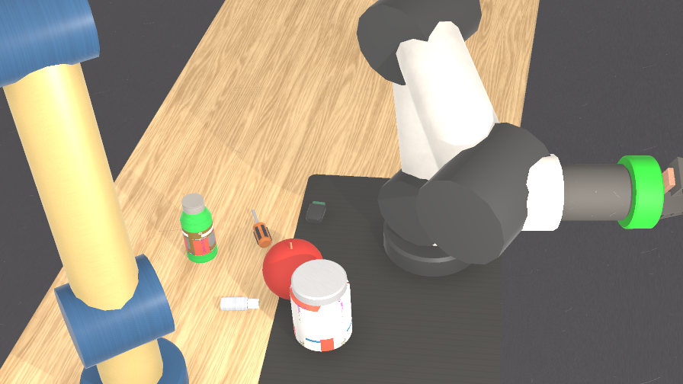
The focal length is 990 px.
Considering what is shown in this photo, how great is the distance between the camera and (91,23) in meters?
0.90

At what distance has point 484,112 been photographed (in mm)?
1049

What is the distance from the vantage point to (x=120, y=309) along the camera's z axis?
1.08m

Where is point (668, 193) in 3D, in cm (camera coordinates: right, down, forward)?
(35.7, 0.2, 108.0)

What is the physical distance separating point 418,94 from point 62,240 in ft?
1.35

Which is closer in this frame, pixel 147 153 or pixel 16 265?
pixel 147 153

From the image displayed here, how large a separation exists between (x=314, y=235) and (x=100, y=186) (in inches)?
18.49

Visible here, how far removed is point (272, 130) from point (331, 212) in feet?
0.74

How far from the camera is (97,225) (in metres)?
1.02

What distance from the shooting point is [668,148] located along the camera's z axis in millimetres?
2663

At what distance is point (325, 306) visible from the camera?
120.1cm

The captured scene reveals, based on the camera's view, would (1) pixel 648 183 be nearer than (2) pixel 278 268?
Yes

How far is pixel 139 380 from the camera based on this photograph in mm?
1159

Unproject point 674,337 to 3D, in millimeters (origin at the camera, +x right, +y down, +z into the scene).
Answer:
(734, 319, 2173)

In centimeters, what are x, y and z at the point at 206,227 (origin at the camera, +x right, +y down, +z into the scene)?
(-18.4, 4.9, 135.2)

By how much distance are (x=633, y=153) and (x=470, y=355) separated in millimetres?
1574

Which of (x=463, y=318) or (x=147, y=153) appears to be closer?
(x=463, y=318)

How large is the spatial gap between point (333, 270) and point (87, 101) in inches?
15.67

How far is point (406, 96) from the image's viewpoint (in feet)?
3.94

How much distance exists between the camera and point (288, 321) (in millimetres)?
1297

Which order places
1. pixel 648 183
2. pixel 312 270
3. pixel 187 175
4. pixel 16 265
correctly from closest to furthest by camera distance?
pixel 648 183
pixel 312 270
pixel 187 175
pixel 16 265

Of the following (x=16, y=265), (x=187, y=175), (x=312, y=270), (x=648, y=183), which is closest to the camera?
(x=648, y=183)

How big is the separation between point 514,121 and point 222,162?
0.47m
